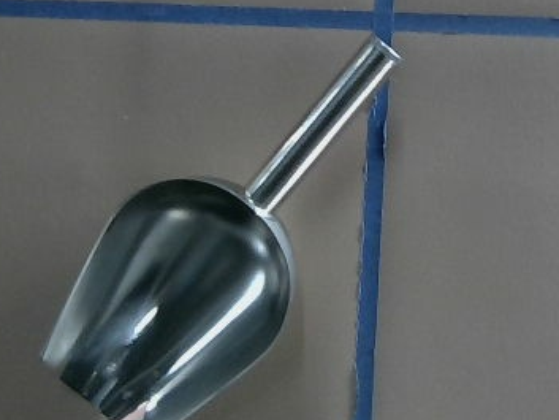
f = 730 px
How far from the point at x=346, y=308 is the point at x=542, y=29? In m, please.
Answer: 0.176
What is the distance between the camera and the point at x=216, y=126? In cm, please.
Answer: 39.1
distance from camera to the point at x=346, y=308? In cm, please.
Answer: 38.3
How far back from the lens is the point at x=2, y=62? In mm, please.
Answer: 409
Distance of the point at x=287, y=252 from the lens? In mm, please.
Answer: 347
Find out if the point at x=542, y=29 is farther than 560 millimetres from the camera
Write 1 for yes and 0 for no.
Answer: 0
